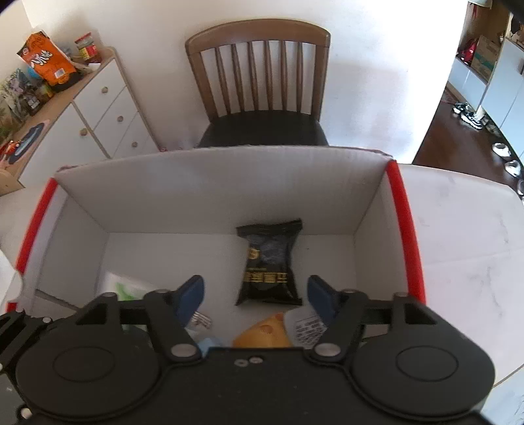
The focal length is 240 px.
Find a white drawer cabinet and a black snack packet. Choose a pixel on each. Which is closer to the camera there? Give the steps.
White drawer cabinet: pixel (98, 114), depth ≈ 50.8 cm
Black snack packet: pixel (269, 262), depth ≈ 17.6 cm
Comparison: 17.6 < 50.8
Closer: black snack packet
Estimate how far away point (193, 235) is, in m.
0.218
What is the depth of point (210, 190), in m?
0.164
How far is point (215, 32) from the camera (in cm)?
54.2
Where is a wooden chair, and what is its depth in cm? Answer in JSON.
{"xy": [267, 128], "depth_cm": 80.7}
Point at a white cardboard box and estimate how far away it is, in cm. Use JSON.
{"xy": [210, 190], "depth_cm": 16.3}
